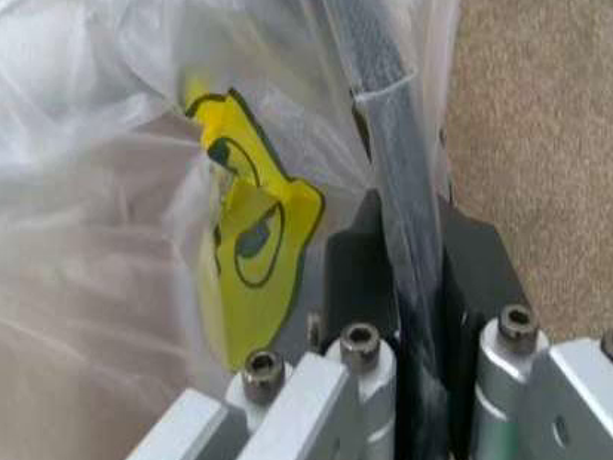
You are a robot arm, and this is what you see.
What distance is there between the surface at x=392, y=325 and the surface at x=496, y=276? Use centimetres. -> 2.5 centimetres
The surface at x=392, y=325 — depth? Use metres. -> 0.091 metres
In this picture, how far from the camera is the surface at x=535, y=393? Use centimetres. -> 8.1 centimetres
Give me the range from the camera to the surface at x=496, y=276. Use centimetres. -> 9.8 centimetres
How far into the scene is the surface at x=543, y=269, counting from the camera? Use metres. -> 0.359 metres
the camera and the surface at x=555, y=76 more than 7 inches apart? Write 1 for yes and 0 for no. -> 1
